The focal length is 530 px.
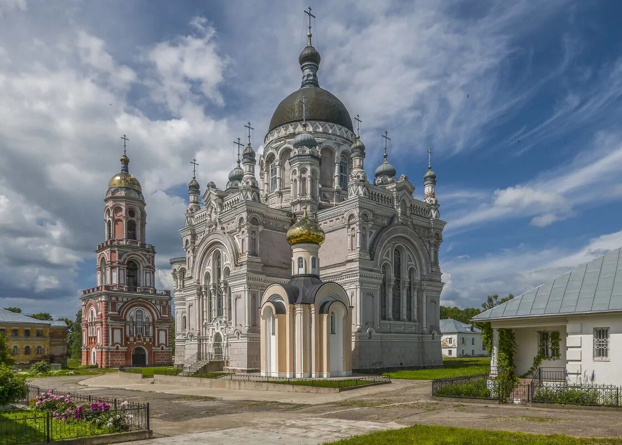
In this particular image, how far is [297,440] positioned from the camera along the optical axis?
446 inches

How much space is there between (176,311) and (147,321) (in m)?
11.4

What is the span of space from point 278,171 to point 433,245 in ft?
40.2

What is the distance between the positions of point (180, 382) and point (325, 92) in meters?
23.3

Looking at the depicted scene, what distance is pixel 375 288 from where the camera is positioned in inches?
1224

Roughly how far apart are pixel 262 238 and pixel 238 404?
16246 millimetres

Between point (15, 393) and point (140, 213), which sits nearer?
point (15, 393)

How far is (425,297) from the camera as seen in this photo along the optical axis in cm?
3481

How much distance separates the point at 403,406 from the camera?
1605 cm

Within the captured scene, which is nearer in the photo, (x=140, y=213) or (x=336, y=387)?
(x=336, y=387)

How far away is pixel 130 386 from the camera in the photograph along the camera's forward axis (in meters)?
27.4

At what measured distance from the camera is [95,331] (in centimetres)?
4831

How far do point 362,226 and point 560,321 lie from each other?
15.0 m

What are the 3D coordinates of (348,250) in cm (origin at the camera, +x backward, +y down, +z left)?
(-3103, 162, -220)

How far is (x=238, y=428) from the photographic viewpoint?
13.0m

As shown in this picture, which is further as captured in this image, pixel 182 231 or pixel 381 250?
pixel 182 231

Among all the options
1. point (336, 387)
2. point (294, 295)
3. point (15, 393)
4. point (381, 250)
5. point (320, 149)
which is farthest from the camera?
point (320, 149)

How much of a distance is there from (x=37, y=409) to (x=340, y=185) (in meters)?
27.0

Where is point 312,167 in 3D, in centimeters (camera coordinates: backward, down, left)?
(-3481, -359, -11)

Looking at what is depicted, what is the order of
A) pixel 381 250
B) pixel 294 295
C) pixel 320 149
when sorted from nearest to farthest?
pixel 294 295
pixel 381 250
pixel 320 149

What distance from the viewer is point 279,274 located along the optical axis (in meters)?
33.7

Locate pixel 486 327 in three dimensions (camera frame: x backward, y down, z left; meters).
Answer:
(-18.92, 3.73, -6.23)

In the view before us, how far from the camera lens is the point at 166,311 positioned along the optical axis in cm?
5156
